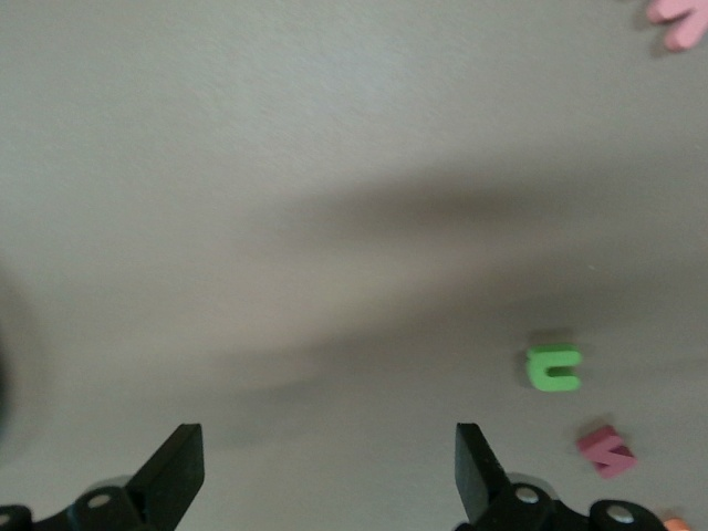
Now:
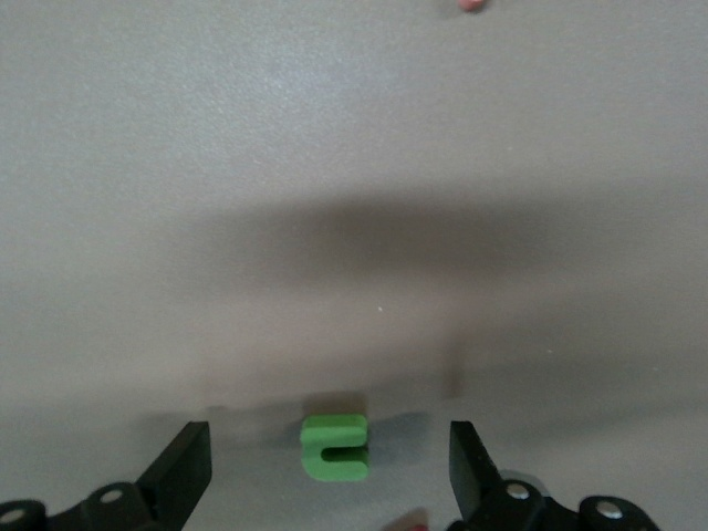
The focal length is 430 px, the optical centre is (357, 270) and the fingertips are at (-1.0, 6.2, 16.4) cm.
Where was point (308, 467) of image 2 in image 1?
[536, 381]
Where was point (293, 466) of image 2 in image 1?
[519, 383]
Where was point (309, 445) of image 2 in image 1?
[536, 365]
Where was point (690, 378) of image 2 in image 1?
out of view
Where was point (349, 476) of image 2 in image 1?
[566, 386]
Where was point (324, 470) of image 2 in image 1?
[548, 383]
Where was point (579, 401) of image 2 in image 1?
out of view
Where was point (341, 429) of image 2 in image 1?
[562, 352]
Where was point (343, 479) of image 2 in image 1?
[562, 389]
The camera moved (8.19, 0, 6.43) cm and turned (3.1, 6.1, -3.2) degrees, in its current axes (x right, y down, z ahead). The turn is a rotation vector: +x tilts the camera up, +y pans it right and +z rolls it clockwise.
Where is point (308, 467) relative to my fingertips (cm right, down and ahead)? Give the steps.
In image 1: (536, 381)
Lens distortion: small
Without the rotation = (536, 381) rotated by (-3.1, -6.1, 3.2) degrees = (480, 410)
Parallax in x = 480 − 308 = 172 px
Pixels from centre = 480 − 357 = 123 px
Depth = (focal length × move right − pixels from centre × move ahead) / parallax = (430 × 8.19 − 123 × 6.43) / 172 = (3521.7 − 790.89) / 172 = 2730.81 / 172 = 15.9 cm
Right of the camera = (x − centre x) × depth / focal length = (308 − 357) × 15.9 / 430 = -1.8 cm
Down from the camera = (y − centre y) × depth / focal length = (467 − 270) × 15.9 / 430 = 7.3 cm
Offset = (right, down, depth) − fingertips = (-1.8, 7.3, 15.9) − (-1.0, 6.2, 16.4) = (-0.8, 1.1, -0.5) cm
Is that point where the fingertips would close? maybe
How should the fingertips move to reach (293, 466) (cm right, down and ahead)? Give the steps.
In image 1: (519, 383)
Lens distortion: small
Without the rotation = (519, 383) rotated by (-3.1, -6.1, 3.2) degrees = (464, 412)
Parallax in x = 464 − 293 = 171 px
Pixels from centre = 464 − 357 = 107 px
Depth = (focal length × move right − pixels from centre × move ahead) / parallax = (430 × 8.19 − 107 × 6.43) / 171 = (3521.7 − 688.01) / 171 = 2833.69 / 171 = 16.6 cm
Right of the camera = (x − centre x) × depth / focal length = (293 − 357) × 16.6 / 430 = -2.5 cm
Down from the camera = (y − centre y) × depth / focal length = (466 − 270) × 16.6 / 430 = 7.6 cm
Offset = (right, down, depth) − fingertips = (-2.5, 7.6, 16.6) − (-1.0, 6.2, 16.4) = (-1.5, 1.4, 0.2) cm
Is that point where the fingertips would close? maybe
